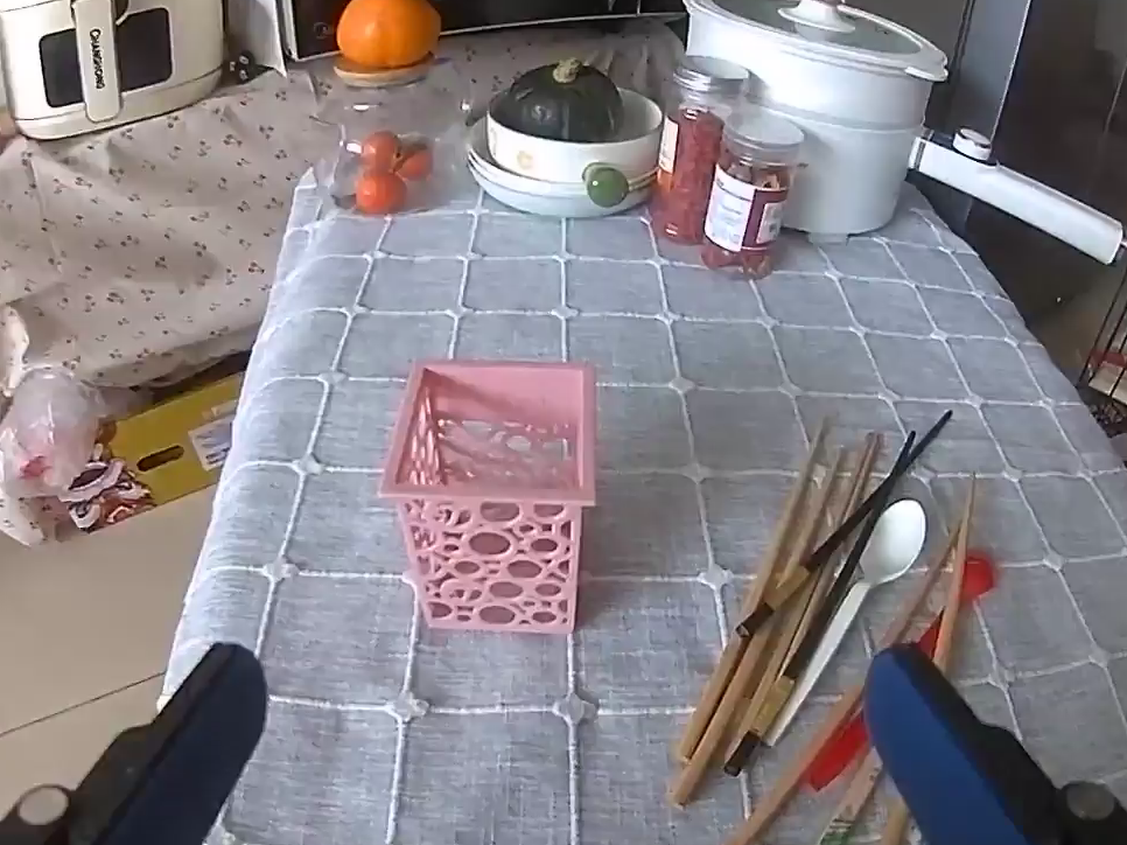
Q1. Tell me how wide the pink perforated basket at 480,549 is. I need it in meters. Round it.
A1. 0.07

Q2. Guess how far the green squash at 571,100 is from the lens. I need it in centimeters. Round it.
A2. 53

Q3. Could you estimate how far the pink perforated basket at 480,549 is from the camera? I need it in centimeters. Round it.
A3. 27

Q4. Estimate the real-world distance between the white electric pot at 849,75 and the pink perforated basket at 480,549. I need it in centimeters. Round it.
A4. 44

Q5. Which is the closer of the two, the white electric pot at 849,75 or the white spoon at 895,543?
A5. white spoon

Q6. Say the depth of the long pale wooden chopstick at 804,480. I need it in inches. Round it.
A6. 15

